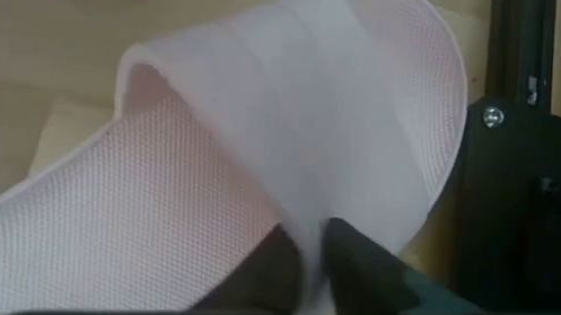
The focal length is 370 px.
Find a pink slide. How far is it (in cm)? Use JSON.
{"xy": [288, 124], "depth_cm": 10.4}
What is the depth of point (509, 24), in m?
0.165
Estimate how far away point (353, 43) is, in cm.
11.9
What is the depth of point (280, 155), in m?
0.102
